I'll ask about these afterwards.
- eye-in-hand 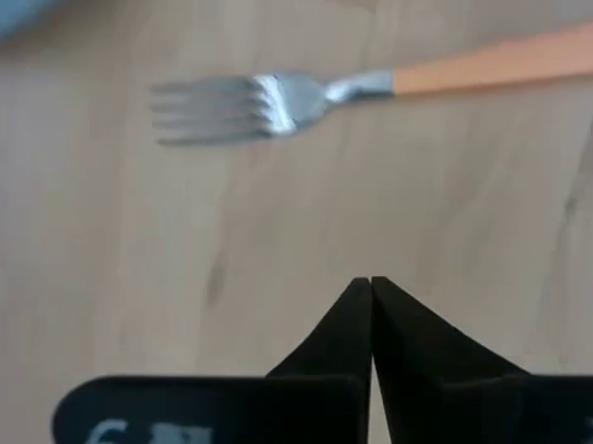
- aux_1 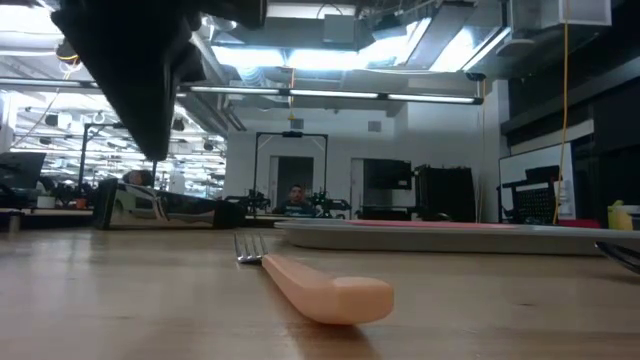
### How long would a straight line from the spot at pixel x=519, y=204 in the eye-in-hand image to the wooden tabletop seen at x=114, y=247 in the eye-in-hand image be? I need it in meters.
Approximately 0.18m

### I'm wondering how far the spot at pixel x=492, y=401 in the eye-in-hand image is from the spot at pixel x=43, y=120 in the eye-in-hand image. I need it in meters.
Approximately 0.20m

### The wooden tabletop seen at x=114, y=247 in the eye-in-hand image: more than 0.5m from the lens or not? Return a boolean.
False

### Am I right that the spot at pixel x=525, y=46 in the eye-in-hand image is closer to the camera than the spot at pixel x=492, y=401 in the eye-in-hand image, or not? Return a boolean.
False

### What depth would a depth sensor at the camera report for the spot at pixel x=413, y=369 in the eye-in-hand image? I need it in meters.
Approximately 0.06m

